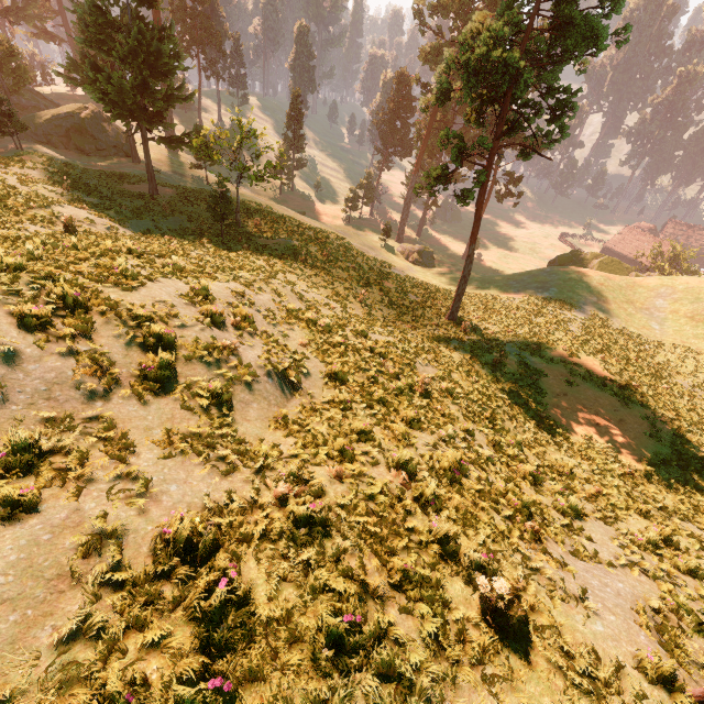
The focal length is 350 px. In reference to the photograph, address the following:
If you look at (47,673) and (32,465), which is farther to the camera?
(32,465)

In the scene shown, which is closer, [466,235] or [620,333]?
[620,333]

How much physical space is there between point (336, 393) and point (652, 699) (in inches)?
292

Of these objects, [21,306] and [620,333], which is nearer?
[21,306]

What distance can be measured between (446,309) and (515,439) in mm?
16717

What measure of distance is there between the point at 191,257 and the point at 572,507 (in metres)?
16.6

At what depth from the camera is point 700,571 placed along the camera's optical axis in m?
8.68

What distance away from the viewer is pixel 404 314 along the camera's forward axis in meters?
24.6

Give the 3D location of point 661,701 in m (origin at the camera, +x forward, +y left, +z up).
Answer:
(4.23, -3.72, -4.20)

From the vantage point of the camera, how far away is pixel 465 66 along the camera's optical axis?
17594 millimetres

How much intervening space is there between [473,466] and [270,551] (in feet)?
19.8

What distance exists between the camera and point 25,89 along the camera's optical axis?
140 ft

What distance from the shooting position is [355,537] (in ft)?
16.9

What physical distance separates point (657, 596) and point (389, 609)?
20.3 feet

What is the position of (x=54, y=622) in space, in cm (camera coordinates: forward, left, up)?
(332, 281, -255)

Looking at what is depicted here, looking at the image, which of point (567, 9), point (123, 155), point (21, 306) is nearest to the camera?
point (21, 306)

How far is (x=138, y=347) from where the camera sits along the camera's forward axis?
7094 mm

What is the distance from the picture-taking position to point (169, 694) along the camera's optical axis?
3.10 meters

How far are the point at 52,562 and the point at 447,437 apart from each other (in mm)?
8428

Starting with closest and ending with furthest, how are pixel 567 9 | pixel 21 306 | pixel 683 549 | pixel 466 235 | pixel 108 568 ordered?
pixel 108 568
pixel 21 306
pixel 683 549
pixel 567 9
pixel 466 235

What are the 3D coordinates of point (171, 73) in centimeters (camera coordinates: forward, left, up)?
(2270, 1167, 1799)

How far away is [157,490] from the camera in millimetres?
4820

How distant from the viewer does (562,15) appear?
56.0ft
